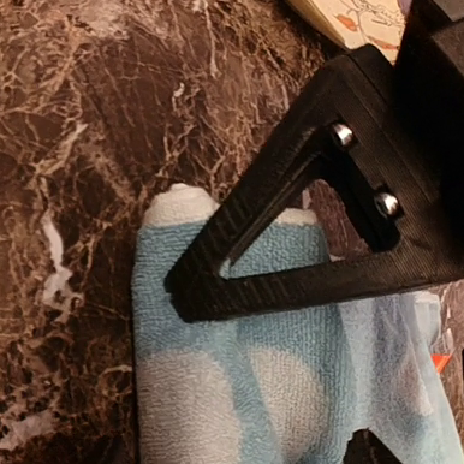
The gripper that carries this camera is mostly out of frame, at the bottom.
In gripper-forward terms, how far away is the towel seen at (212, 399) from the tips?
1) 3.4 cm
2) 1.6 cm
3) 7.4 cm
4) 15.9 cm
2
